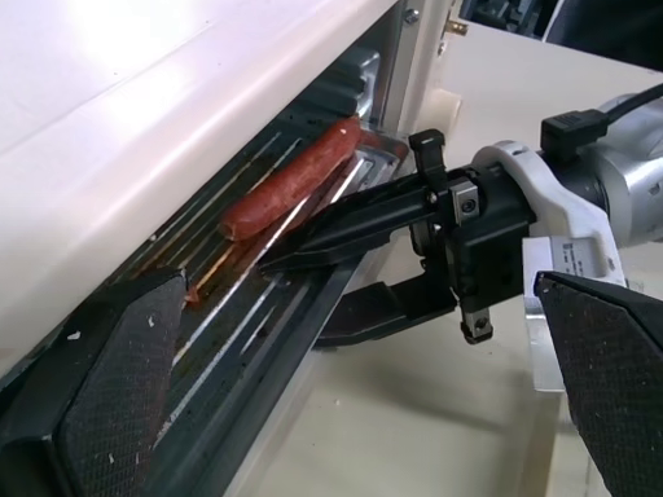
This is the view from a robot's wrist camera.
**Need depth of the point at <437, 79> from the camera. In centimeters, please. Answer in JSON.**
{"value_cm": 29.1}

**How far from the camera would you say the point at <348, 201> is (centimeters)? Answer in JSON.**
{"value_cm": 20.9}

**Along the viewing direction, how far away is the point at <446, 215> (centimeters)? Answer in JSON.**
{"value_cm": 19.7}

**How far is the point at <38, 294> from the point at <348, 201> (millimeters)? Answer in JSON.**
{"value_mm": 153}

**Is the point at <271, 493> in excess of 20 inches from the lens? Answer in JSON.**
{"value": false}

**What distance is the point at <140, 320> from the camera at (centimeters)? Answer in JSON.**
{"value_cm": 8.2}

